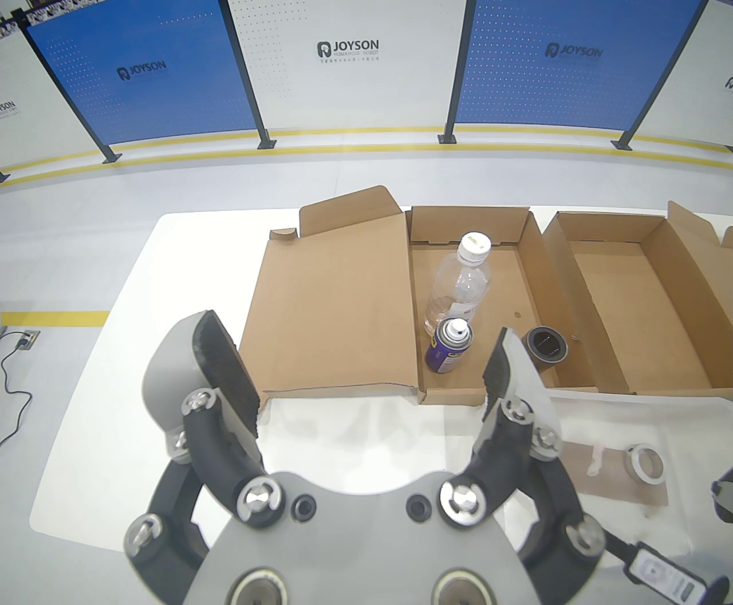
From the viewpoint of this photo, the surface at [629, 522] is 0.29m away.
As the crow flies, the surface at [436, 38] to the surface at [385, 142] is 0.71m.
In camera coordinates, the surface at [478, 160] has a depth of 2.02m.
